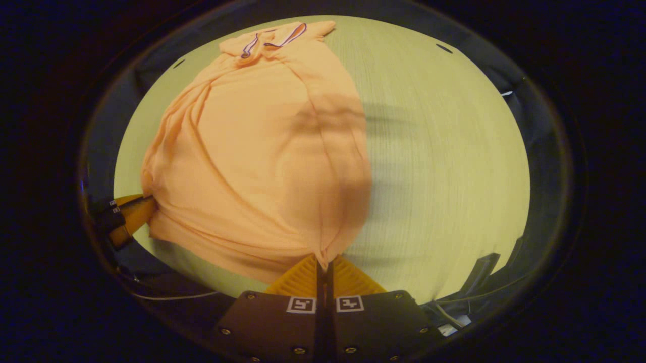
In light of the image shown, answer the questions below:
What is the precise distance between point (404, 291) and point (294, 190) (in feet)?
0.377

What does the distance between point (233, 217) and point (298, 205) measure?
2.54 inches

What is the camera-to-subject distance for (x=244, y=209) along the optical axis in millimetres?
130

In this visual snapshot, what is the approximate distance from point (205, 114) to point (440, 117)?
0.276 meters

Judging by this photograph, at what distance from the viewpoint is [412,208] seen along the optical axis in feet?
0.419

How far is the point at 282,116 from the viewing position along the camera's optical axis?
0.134 meters

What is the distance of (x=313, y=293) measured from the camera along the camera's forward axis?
7.8 centimetres

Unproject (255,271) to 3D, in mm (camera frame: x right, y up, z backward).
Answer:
(-69, -98, -131)

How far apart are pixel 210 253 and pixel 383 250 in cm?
18.3

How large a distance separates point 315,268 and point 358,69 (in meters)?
0.240

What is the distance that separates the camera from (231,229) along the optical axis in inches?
5.12

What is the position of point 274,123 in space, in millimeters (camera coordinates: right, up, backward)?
(-45, 65, -134)

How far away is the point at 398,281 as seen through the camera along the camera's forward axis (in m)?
0.123

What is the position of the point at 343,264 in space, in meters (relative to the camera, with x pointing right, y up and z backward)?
(0.015, -0.071, -0.114)

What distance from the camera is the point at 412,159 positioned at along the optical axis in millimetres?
131

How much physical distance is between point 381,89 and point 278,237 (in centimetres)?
19.7

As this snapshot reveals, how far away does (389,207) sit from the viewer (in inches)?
5.09

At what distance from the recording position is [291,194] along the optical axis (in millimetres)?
130
